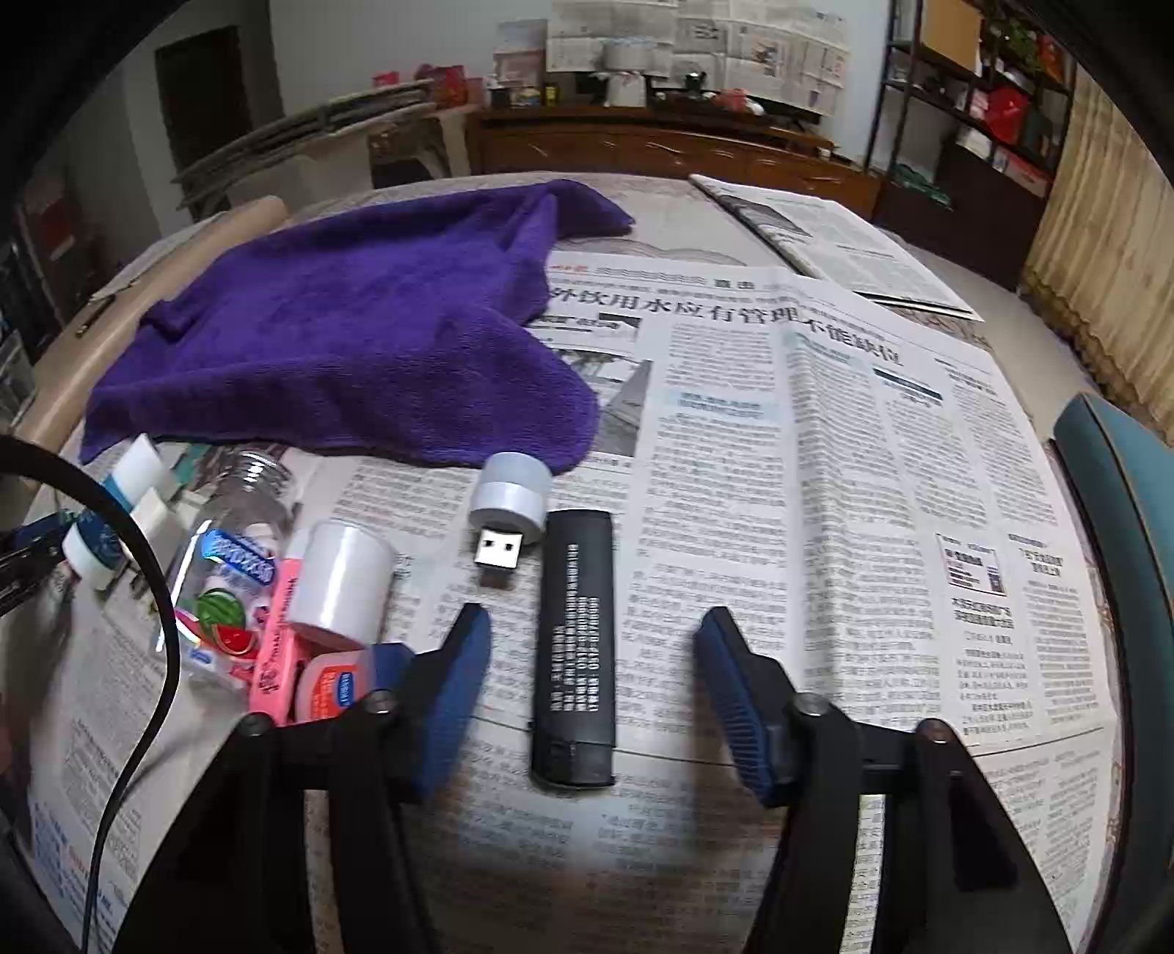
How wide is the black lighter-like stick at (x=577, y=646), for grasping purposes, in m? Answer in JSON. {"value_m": 0.021}
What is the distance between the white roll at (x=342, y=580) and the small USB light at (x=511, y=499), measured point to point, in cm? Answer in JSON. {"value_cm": 5.3}
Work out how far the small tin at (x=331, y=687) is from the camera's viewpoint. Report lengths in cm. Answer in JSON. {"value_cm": 9.4}
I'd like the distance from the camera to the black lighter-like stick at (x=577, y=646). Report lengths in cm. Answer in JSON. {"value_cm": 11.1}
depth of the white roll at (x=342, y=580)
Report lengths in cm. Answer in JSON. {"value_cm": 10.5}
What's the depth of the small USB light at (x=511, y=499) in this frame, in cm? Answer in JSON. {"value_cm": 12.5}
